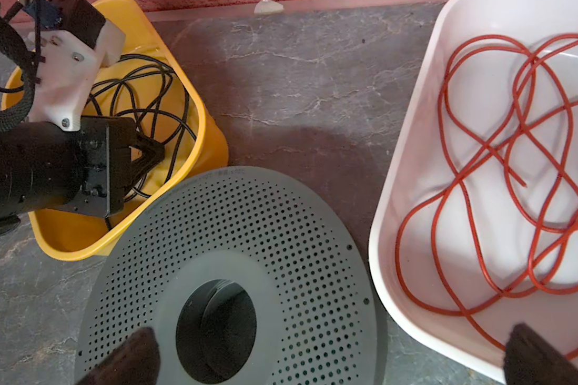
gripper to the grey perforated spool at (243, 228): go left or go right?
left
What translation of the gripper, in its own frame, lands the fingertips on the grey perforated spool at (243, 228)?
5.3 cm left / 6.5 cm down / 12.9 cm forward
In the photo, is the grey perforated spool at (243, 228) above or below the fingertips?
above
